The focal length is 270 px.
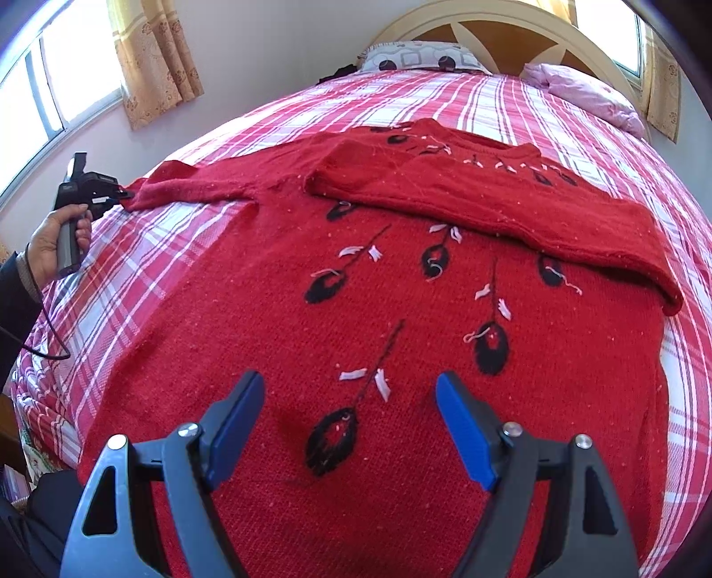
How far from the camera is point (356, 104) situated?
1.451 feet

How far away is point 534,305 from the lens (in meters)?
0.13

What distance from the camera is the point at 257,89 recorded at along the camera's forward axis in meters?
1.20

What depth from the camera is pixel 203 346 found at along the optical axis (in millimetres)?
142

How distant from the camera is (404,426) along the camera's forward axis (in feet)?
0.34

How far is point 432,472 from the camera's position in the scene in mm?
90

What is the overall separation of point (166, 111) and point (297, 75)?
992 millimetres

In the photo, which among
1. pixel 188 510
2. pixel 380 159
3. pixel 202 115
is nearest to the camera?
pixel 188 510

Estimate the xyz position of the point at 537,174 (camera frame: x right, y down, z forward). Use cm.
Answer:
(20.2, -13.7, 21.3)

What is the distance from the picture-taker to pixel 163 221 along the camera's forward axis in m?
0.26

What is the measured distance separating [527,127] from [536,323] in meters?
0.43

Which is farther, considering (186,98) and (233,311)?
(186,98)

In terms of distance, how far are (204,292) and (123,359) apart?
8.0 centimetres

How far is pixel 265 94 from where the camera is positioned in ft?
4.16

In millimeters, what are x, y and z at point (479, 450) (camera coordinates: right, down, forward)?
(39, 44, 66)

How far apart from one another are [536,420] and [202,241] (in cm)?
26.9

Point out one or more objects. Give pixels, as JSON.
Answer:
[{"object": "headboard", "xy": [498, 26]}]

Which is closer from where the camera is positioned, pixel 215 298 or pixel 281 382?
pixel 281 382
